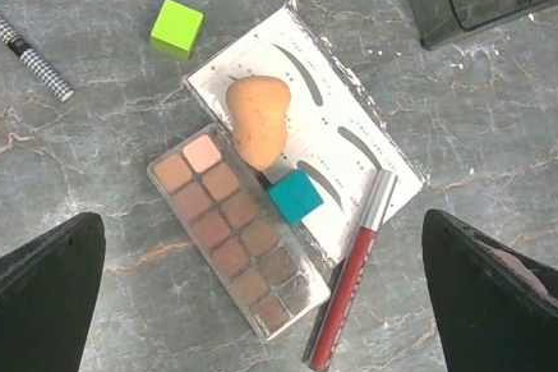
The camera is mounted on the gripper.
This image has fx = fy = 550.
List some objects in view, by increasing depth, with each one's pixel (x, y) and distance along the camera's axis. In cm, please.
1. teal cube: [295, 196]; 32.9 cm
2. eyeshadow palette: [218, 200]; 33.8 cm

